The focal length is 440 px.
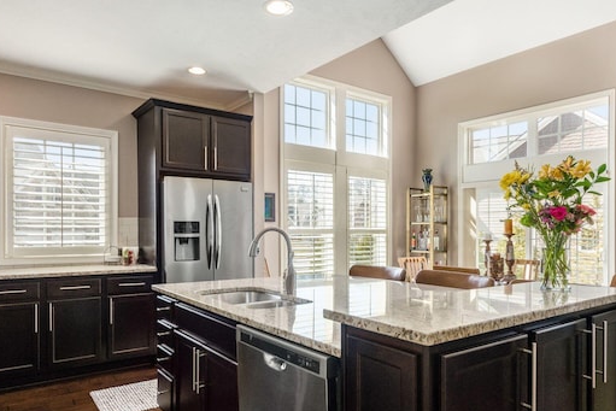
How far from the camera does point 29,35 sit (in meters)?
3.30

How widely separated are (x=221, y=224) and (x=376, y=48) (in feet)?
12.8

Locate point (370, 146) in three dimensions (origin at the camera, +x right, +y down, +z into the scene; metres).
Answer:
(0.92, -0.86, 6.55)

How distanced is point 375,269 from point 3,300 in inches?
115

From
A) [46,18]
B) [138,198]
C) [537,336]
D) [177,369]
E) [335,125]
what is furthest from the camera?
[335,125]

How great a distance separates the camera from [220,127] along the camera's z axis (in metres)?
4.53

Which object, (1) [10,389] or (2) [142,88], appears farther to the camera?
(2) [142,88]

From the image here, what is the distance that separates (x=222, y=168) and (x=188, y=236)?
80cm

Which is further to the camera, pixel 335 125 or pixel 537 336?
pixel 335 125

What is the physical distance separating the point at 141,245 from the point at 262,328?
3109mm

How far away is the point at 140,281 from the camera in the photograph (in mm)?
3999

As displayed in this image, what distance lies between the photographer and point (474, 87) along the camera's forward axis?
6.33 metres

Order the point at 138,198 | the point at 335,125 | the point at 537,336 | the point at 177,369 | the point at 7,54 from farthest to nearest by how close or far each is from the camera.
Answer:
the point at 335,125, the point at 138,198, the point at 7,54, the point at 177,369, the point at 537,336

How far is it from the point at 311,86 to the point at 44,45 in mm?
3228

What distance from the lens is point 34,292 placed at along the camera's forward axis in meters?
3.50

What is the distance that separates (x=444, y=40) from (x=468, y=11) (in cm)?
55

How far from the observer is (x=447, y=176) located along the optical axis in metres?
6.60

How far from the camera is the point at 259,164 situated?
4.85 metres

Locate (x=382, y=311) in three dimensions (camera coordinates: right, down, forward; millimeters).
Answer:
(254, 363, 1504)

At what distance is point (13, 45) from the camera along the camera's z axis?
3.48 m

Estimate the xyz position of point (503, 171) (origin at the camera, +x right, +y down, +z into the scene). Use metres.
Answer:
(2.55, -0.44, 5.87)

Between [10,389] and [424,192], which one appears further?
[424,192]

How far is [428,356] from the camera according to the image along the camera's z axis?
1.19m
